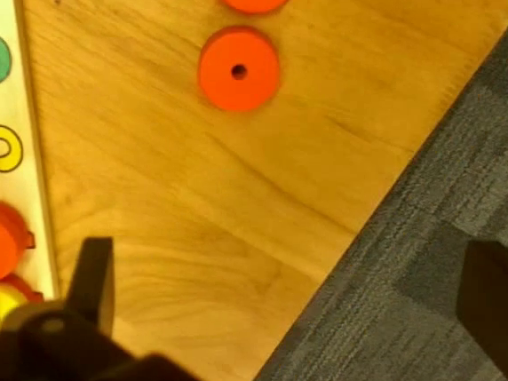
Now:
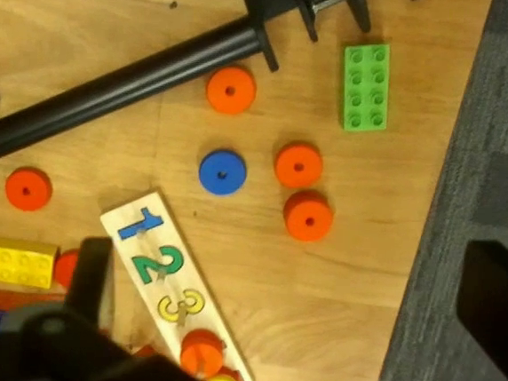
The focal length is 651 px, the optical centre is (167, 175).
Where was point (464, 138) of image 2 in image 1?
[417, 190]
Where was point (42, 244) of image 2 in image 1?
out of view
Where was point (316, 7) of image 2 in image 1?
out of view
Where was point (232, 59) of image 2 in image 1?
out of view
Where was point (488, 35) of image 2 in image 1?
[485, 85]
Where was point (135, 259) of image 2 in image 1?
out of view
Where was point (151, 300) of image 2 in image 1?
out of view
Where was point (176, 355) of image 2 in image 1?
out of view
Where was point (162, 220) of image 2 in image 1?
out of view
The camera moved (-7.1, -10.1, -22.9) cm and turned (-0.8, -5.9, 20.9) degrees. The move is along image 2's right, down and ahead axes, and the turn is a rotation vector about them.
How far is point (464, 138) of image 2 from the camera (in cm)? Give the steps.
Same point in image 1: (417, 190)
Lens distortion: small
Without the rotation = (417, 190) rotated by (0.8, 5.9, -20.9) degrees = (483, 75)
Parallax in y = 75 - 138 = -63 px
Pixels from centre = 75 - 175 = -100 px
Depth = (focal length * move down - pixels from centre * move ahead) / parallax = (651 * (-10.1) - (-100) * (-22.9)) / (-63) = (-6575.1 - 2290) / (-63) = -8865.1 / (-63) = 140.7 cm
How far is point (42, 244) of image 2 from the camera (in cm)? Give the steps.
Same point in image 1: out of view, so can't triangulate
Depth: about 56.2 cm
